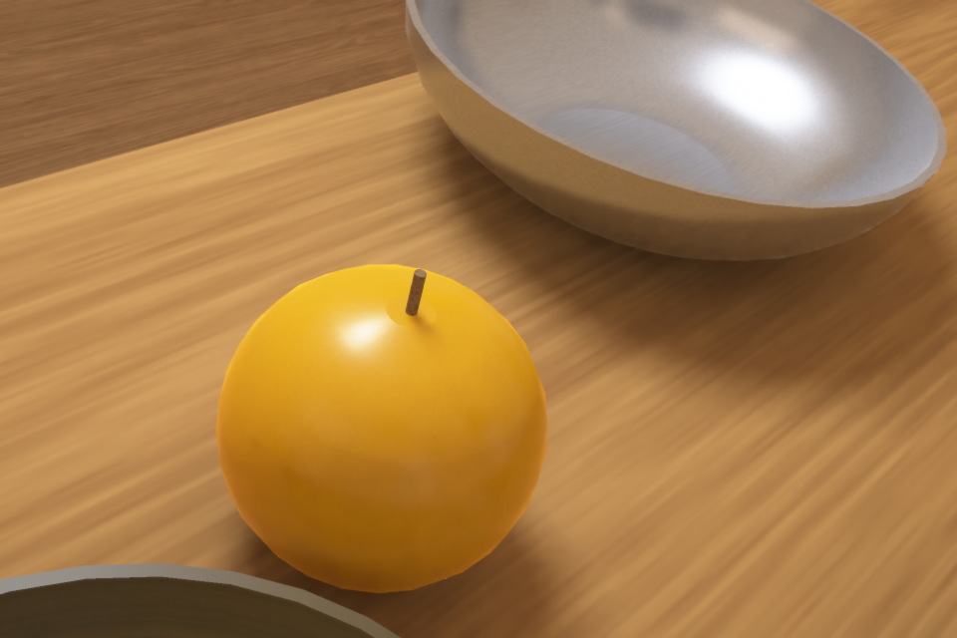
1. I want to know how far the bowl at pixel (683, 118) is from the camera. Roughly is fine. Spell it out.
four hundred fifty-six millimetres
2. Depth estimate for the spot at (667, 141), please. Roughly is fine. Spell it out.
four hundred forty millimetres
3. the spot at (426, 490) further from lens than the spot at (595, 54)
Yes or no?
no
